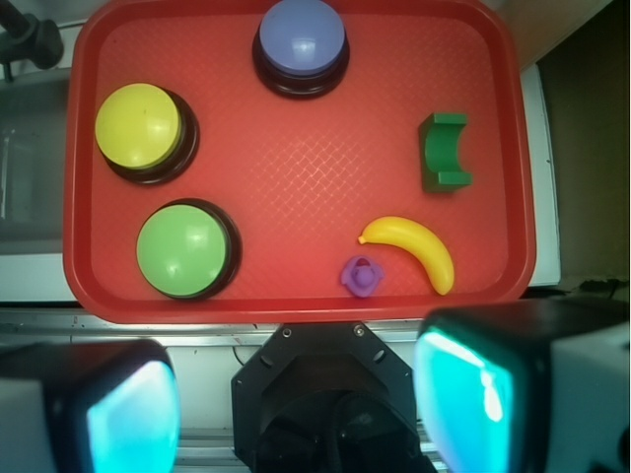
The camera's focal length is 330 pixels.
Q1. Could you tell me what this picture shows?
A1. A red tray seen from above holds three round buttons in blue, yellow and green, a green block with a curved cutout, a yellow banana and a small purple object, with parts of a robot gripper at the bottom.

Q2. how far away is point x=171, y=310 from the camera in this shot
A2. 27.1 cm

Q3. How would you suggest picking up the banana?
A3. Gently grip it across its middle.

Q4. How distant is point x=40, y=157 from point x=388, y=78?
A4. 35.3 cm

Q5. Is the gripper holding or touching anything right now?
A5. No, the gripper doesn't appear to be holding or touching anything.

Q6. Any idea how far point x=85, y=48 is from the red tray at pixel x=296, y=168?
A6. 22.2 cm

